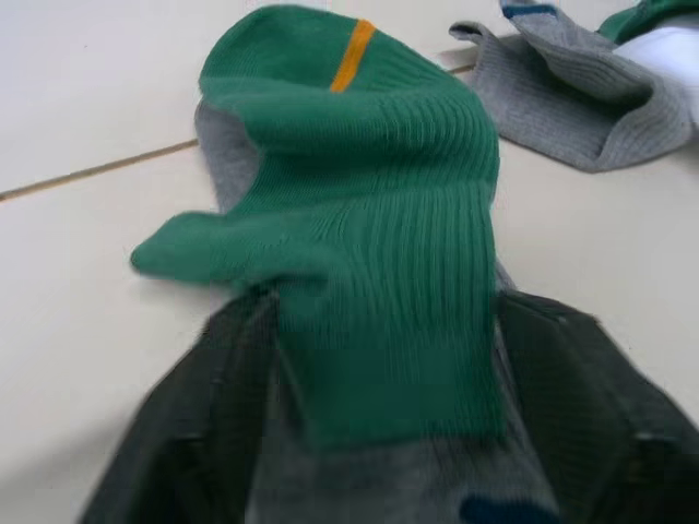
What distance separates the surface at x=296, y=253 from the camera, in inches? ~3.7 inches.
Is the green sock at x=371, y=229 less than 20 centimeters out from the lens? Yes.
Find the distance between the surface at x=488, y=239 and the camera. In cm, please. ~9.7 centimeters.
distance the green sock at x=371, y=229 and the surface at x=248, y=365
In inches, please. ~1.7 inches.
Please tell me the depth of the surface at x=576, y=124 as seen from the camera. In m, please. ~0.173 meters.
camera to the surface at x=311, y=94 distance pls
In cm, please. ~11.5 centimeters.
